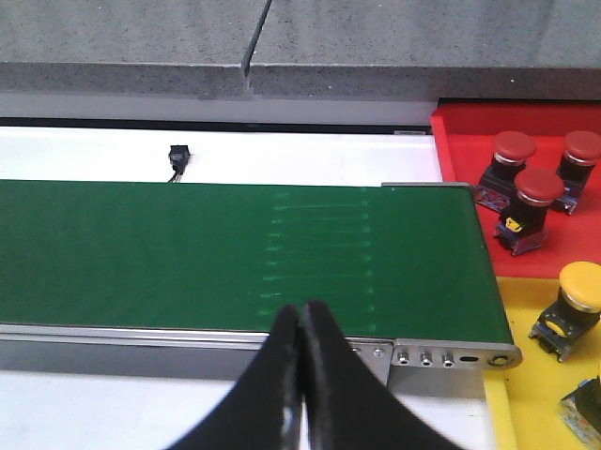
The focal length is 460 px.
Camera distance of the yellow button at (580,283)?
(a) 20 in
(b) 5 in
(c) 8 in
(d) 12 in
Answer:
(d) 12 in
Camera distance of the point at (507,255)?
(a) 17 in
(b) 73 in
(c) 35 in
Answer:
(a) 17 in
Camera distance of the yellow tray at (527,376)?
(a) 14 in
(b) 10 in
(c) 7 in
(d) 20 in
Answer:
(a) 14 in
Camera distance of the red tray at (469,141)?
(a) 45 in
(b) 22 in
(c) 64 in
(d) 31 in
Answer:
(b) 22 in
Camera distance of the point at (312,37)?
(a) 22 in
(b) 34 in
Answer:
(a) 22 in
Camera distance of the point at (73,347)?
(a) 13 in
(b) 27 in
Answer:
(a) 13 in
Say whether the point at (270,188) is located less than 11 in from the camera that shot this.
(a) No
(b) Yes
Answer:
(a) No
